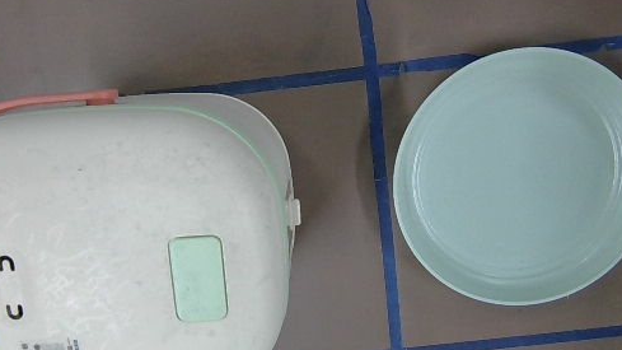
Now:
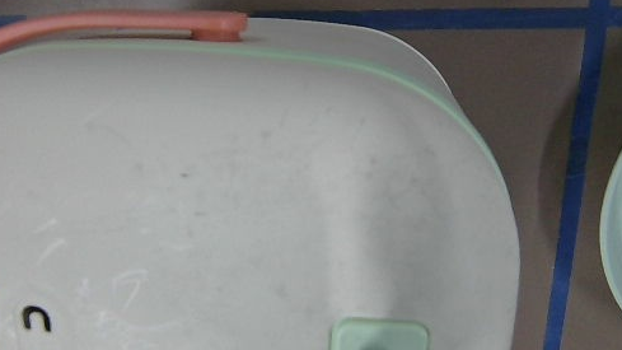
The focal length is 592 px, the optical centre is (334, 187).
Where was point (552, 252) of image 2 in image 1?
[377, 235]
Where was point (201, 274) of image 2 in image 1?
[94, 222]
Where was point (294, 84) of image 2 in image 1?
[133, 118]
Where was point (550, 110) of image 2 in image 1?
[353, 135]
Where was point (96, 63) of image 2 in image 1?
[30, 119]
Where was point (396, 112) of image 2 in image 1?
[186, 126]
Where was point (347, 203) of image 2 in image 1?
[165, 173]
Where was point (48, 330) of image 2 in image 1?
[13, 269]
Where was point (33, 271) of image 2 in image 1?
[2, 234]
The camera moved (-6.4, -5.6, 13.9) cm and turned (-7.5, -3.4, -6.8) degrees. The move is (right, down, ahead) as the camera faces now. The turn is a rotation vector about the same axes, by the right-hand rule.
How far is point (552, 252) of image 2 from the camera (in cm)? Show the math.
Same point in image 1: (377, 235)
Lens distortion: small
Corrected for the turn = (377, 235) rotated by (7.5, 3.4, 6.8) degrees = (411, 164)
Shift in x = 411 - 552 = -141 px
Pixels from centre = 411 - 334 = 77 px
Depth = (focal length * move right - pixels from centre * move ahead) / shift = (592 * (-6.4) - 77 * 13.9) / (-141) = (-3788.8 - 1070.3) / (-141) = -4859.1 / (-141) = 34.5 cm
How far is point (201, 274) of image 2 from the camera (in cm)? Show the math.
Same point in image 1: (94, 222)
Lens distortion: small
Corrected for the turn = (94, 222) rotated by (7.5, 3.4, 6.8) degrees = (135, 118)
Shift in y = 118 - 274 = -156 px
Pixels from centre = 118 - 187 = -69 px
Depth = (focal length * move down - pixels from centre * move ahead) / shift = (592 * (-5.6) - (-69) * 13.9) / (-156) = (-3315.2 - (-959.1)) / (-156) = -2356.1 / (-156) = 15.1 cm
